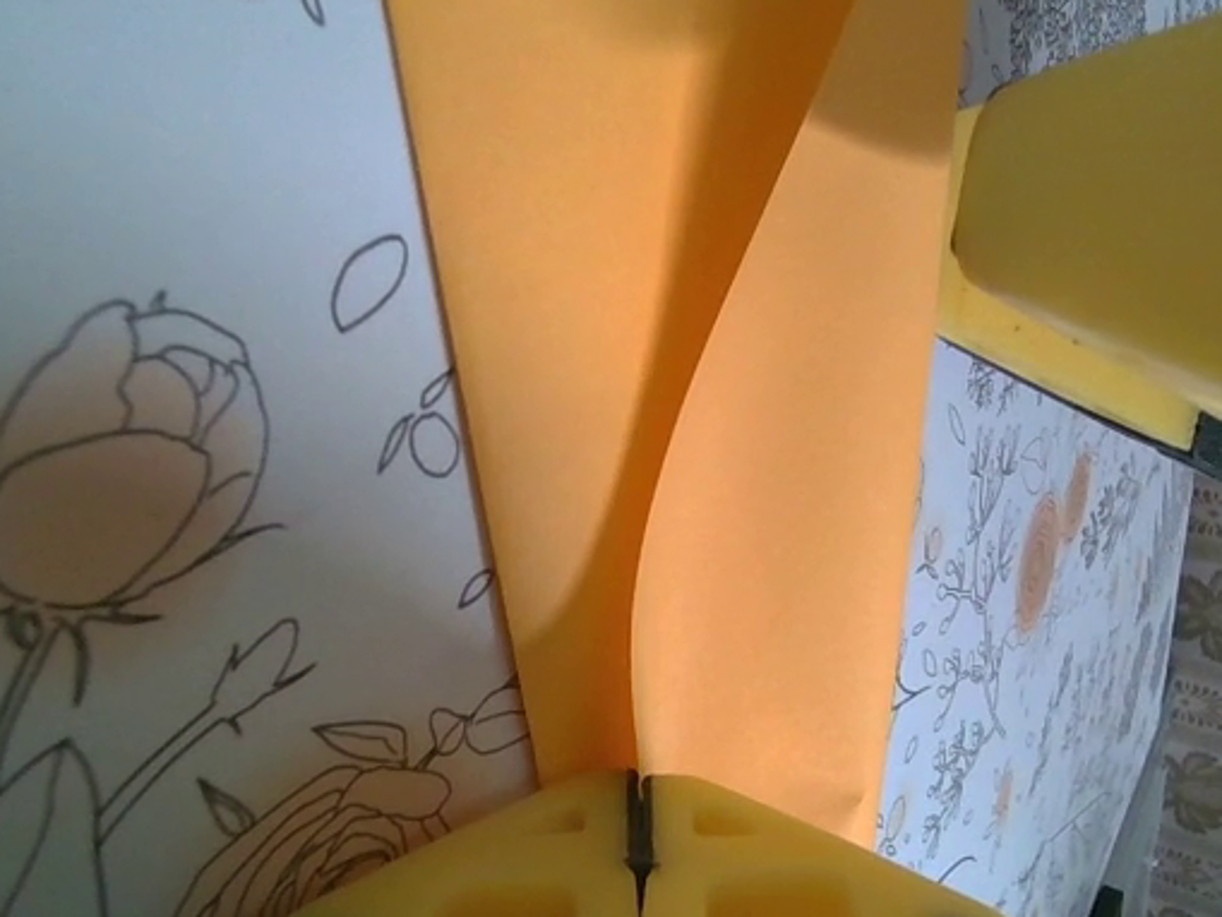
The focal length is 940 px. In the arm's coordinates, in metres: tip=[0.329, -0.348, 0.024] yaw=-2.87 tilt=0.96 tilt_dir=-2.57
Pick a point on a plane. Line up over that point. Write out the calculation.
Plane: pixel (613, 262)
Going straight down, the gripper lands at: (586, 800)
Offset right in the picture ≈ -0.001 m
Offset up in the picture ≈ 0.054 m
Picture right, in the arm's axes = (cos(yaw), sin(yaw)) = (cos(-2.87), sin(-2.87)) = (-0.963, -0.268)
Picture up, in the arm's axes = (-sin(yaw), cos(yaw)) = (0.268, -0.963)
Move = offset right · picture right + offset up · picture up = -0.001 · (-0.963, -0.268) + 0.054 · (0.268, -0.963) = (0.015, -0.052) m
Target = tip + move = (0.329, -0.348) + (0.015, -0.052) = (0.344, -0.400) m
Distance to move = √(0.015² + (-0.052)²) = 0.054 m
Lined up to begin with (within 0.02 m)? 0.054 ≥ 0.02, so no
